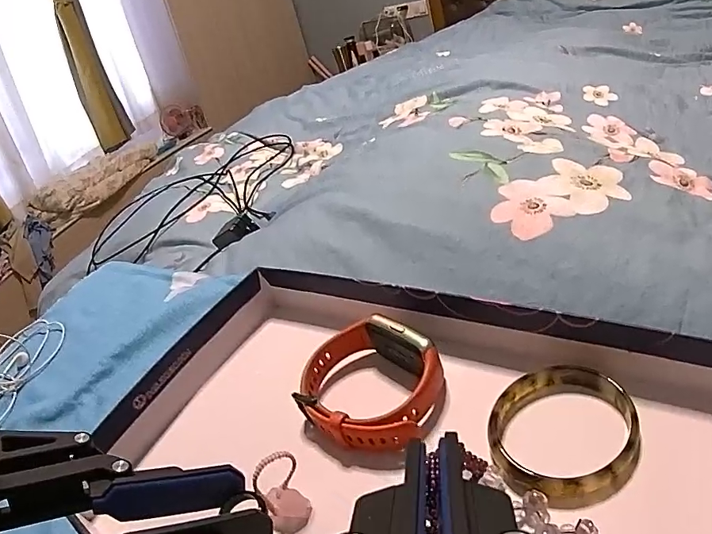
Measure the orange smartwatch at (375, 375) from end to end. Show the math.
Physical size ~ 6.2 cm
Edge pixels: (342, 445), (401, 324)
Apparent size = sqrt((401 - 342)**2 + (445 - 324)**2) = 135 px
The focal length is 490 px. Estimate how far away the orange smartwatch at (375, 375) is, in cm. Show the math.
Depth = focal length * physical size / apparent size = 490 * 6.2 / 135 = 22.5 cm
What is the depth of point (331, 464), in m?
0.207
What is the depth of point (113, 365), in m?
0.300
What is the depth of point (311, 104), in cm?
110.7
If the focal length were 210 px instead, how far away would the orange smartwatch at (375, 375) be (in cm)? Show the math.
Depth = focal length * physical size / apparent size = 210 * 6.2 / 135 = 9.6 cm
